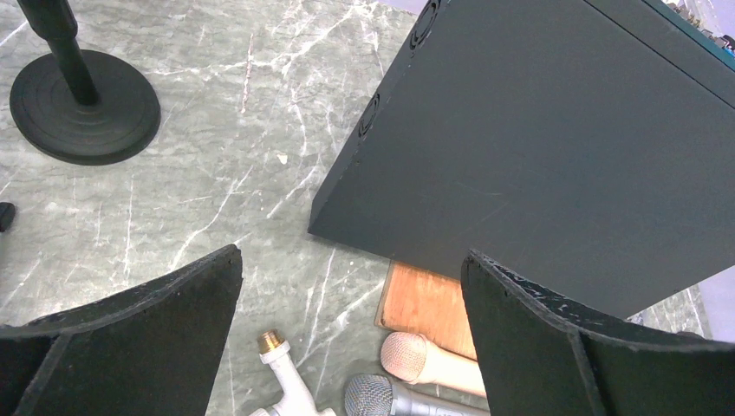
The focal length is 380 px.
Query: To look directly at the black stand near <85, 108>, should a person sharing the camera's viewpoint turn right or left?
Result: left
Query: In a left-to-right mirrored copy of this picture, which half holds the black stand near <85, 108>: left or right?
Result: right
